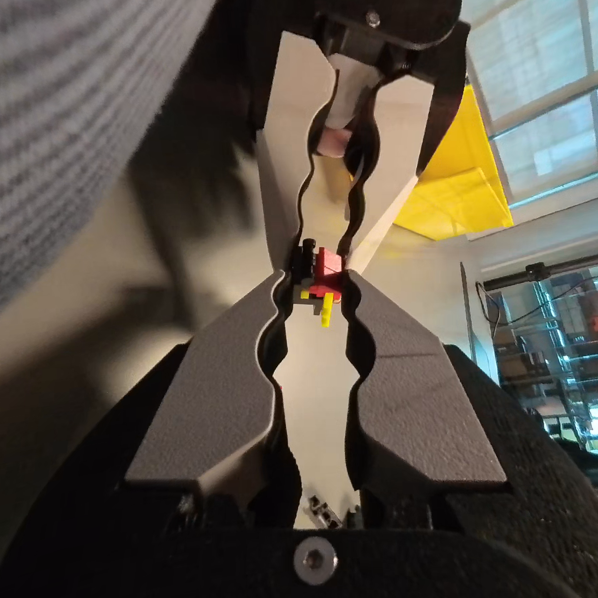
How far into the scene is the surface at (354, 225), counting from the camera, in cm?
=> 15.6 cm
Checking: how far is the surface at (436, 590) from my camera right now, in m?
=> 0.045 m
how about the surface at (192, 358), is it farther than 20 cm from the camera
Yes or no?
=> no
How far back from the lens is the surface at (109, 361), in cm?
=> 12.3 cm
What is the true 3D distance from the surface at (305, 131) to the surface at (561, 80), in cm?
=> 328.1 cm
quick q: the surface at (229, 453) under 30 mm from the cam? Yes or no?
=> no
